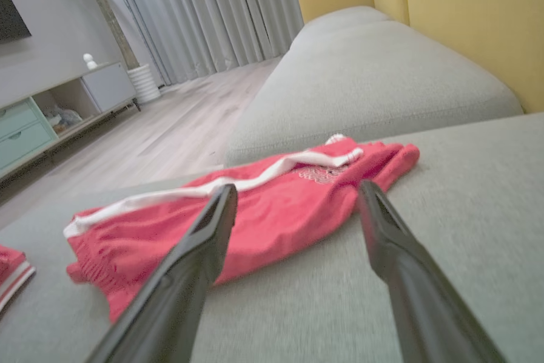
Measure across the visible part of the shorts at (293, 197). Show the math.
Actual size ≈ 31.9 cm
Endpoints: (69, 276), (419, 154)
Size in the image = √((419 − 69)² + (276 − 154)²) = 371 px
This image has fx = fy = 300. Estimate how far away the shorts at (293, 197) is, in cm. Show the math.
Distance = focal length × actual size / size in the image = 300 × 31.9 / 371 = 25.8 cm
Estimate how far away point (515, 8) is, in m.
0.503
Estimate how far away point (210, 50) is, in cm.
356.2
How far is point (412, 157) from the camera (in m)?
0.285
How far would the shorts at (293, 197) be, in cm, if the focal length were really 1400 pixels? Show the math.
Distance = focal length × actual size / size in the image = 1400 × 31.9 / 371 = 120.4 cm
